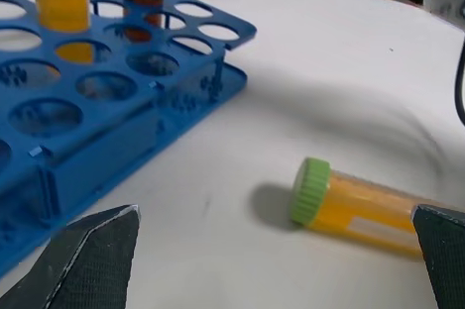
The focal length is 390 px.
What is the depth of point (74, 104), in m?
0.178
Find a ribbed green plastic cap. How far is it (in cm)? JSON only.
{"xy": [312, 178], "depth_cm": 19.1}
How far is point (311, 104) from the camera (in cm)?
30.2
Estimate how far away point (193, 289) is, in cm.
16.6
